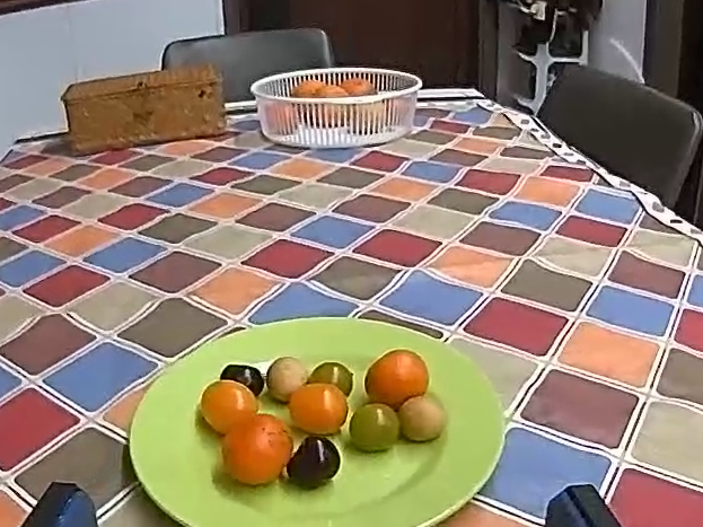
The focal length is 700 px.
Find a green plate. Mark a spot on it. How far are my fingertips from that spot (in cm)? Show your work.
Where the fingertips would meet: pixel (319, 491), depth ~ 13.1 cm
Green plate: pixel (387, 498), depth ~ 35.7 cm
Forward = object depth - fingertip depth = 35.7 - 13.1 = 22.6 cm
Right of the fingertips ~ 3.6 cm
Down from the fingertips ~ 6.5 cm
Total distance = sqrt(forward**2 + right**2 + down**2) = sqrt(22.6**2 + 3.6**2 + 6.5**2) = 23.8 cm
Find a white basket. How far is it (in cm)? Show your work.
Location: (375, 115)
Opposite edges: (257, 110), (415, 105)
Size in the image = sqrt((415 - 257)**2 + (110 - 105)**2) = 158 px
Physical size ~ 23.2 cm
Distance = focal length * physical size / size in the image = 700 * 23.2 / 158 = 102.8 cm
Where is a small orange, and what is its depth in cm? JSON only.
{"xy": [400, 376], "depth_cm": 41.0}
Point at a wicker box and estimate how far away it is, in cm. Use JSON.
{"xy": [131, 111], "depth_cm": 102.0}
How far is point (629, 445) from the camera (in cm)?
39.3
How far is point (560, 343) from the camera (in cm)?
49.8
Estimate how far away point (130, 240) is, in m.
0.710
